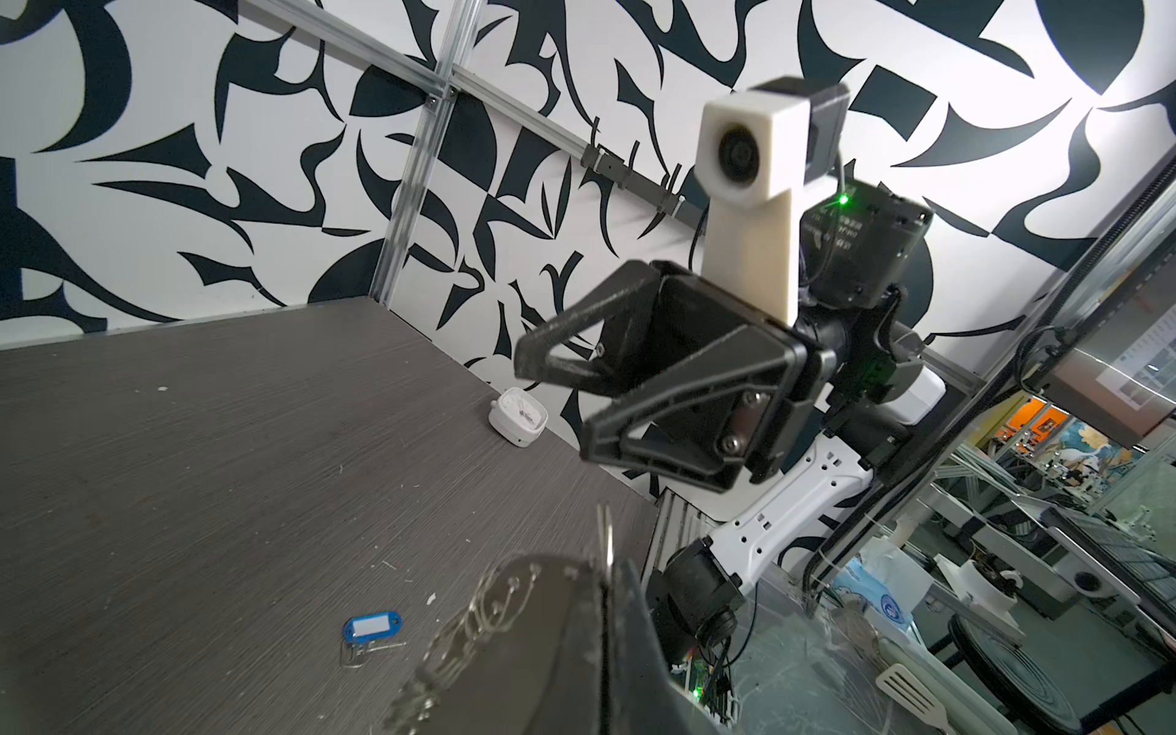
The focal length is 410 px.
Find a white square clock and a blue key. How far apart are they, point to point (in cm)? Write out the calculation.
White square clock: at (518, 417), depth ≈ 70.4 cm
Blue key: at (372, 626), depth ≈ 38.1 cm
Offset in the image plane ≈ 15.1 cm
Depth offset = 70.4 - 38.1 = 32.3 cm
Straight-line distance = √(offset in the image plane² + depth offset²) = √(15.1² + 32.3²) = 35.7 cm
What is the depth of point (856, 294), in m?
0.213
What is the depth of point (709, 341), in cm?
18.3
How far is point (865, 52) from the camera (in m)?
0.594
